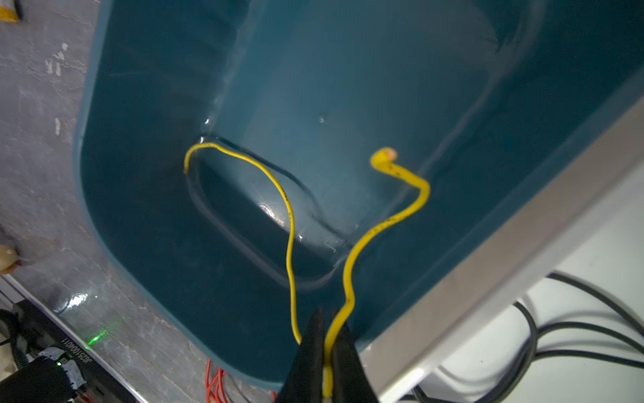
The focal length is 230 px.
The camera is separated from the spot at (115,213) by twelve centimetres.
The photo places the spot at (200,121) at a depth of fourteen centimetres.
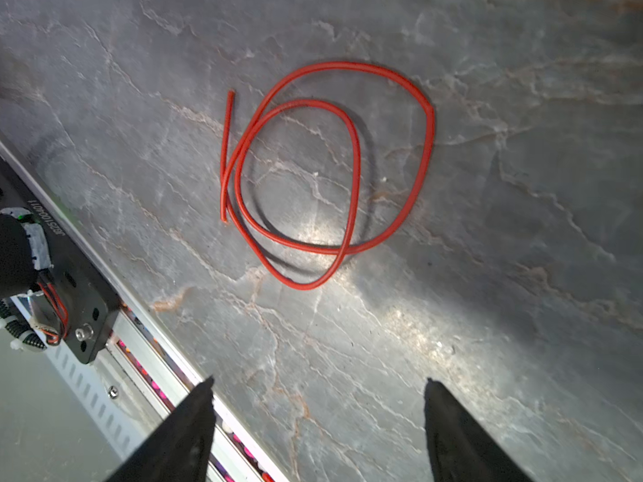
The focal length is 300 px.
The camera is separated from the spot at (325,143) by fourteen centimetres.
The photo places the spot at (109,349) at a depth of twenty-five centimetres.
